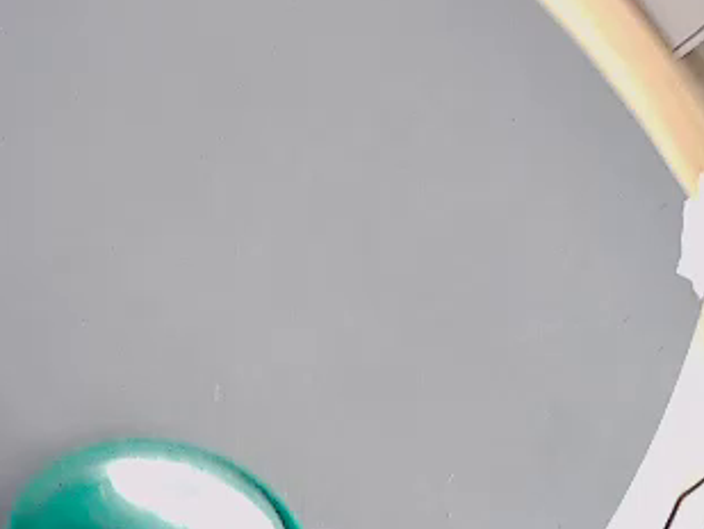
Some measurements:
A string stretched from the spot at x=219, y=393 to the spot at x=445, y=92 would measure 12.7 cm.
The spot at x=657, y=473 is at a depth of 22.7 cm.
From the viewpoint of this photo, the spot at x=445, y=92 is 22.0 cm away.
